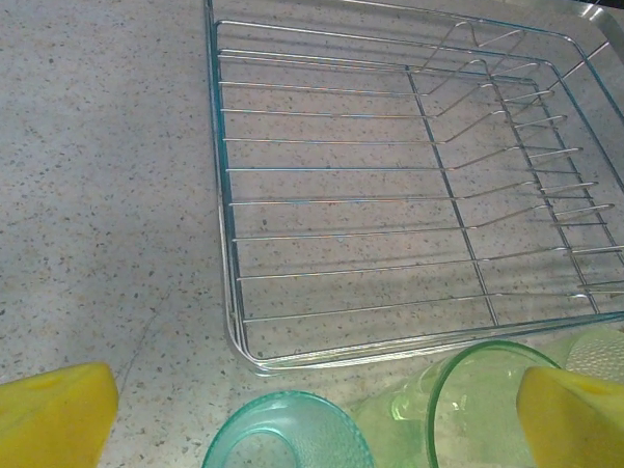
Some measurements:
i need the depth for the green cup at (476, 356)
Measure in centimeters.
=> 17.7 centimetres
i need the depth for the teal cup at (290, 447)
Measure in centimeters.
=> 25.6 centimetres
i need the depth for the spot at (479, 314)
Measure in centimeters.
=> 34.3 centimetres
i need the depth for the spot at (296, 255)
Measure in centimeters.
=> 32.4 centimetres
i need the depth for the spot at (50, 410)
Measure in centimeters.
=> 7.2 centimetres
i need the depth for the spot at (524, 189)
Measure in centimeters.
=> 42.6 centimetres
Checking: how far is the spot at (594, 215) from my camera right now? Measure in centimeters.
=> 43.8 centimetres
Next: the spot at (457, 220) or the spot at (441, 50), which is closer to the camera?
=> the spot at (457, 220)
